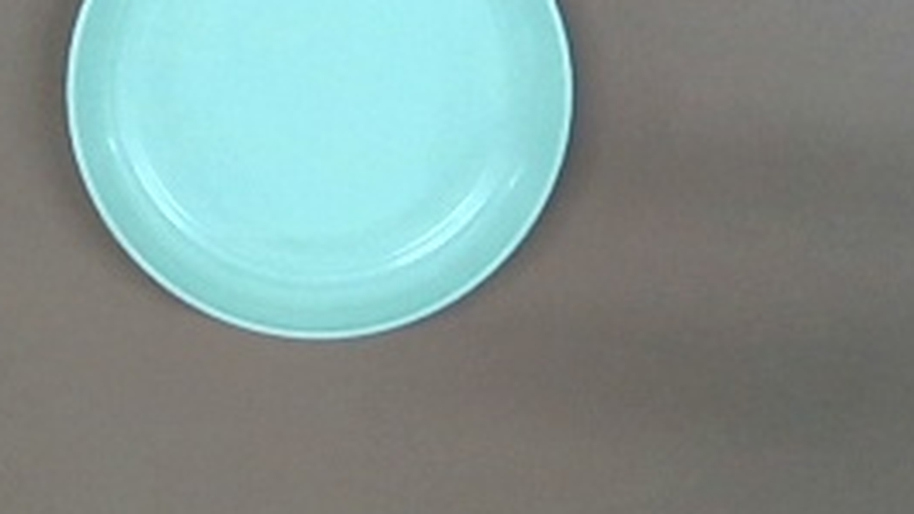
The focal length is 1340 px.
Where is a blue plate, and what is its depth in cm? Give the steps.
Position in the image: (322, 53)
Edges: (70, 91), (570, 91)
Size in pixels = 570 - 70 = 500 px
Real size ≈ 19.7 cm
Depth = focal length * real size / size in pixels = 1340 * 19.7 / 500 = 52.8 cm
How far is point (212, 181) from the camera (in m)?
0.550
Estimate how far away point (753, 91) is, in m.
0.550
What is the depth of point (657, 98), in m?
0.550
